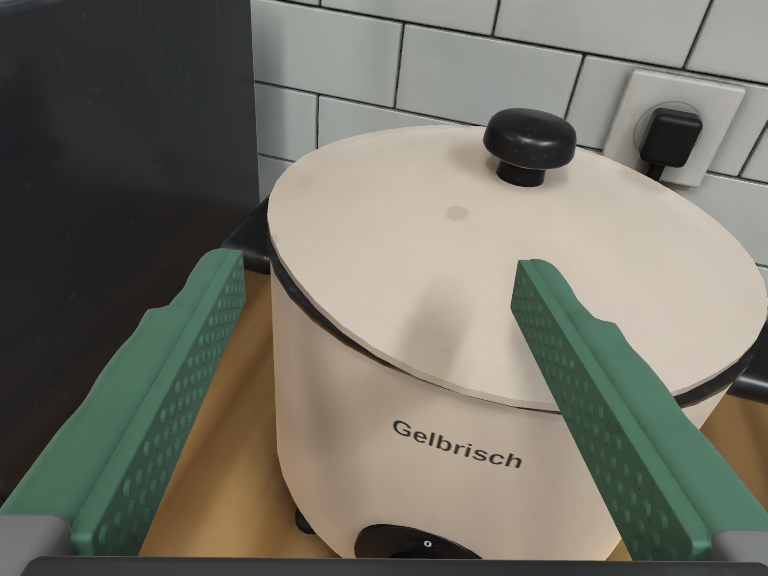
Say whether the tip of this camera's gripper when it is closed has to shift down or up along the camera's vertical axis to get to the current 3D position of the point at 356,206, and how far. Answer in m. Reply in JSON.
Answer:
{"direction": "up", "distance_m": 0.035}

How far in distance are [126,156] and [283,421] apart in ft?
0.61

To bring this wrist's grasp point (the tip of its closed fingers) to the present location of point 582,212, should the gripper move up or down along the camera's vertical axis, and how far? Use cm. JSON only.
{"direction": "up", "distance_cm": 3.2}

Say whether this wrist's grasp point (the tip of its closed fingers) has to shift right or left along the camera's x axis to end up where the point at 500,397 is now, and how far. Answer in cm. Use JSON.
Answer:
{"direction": "right", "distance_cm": 4.1}

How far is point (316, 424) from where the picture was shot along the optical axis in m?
0.26

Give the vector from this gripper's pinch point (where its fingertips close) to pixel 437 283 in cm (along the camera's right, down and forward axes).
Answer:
(2.2, 0.1, 5.3)

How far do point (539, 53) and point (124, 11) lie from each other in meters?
0.31

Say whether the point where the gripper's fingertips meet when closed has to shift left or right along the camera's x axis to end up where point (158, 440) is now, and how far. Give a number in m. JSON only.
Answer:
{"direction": "left", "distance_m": 0.038}

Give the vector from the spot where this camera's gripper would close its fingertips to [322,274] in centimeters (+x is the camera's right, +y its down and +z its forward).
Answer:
(-2.5, -0.3, 6.5)

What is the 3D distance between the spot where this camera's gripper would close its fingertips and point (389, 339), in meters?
0.04

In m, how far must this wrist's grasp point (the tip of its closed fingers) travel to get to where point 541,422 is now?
0.09

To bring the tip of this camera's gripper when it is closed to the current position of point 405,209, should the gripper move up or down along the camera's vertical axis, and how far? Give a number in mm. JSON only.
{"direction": "up", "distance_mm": 33}

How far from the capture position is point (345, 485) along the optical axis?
0.27 m

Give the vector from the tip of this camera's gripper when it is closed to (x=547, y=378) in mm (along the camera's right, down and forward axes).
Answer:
(41, 25, -31)

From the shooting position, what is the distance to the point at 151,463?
0.09 m

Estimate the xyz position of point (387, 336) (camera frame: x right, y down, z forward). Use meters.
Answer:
(0.001, 0.018, 0.208)

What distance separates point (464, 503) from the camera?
24.2cm

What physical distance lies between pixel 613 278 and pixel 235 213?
0.36 meters

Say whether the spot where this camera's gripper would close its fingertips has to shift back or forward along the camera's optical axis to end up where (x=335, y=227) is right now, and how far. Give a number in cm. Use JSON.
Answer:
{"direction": "forward", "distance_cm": 8.3}

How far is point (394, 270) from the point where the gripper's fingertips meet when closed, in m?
0.06
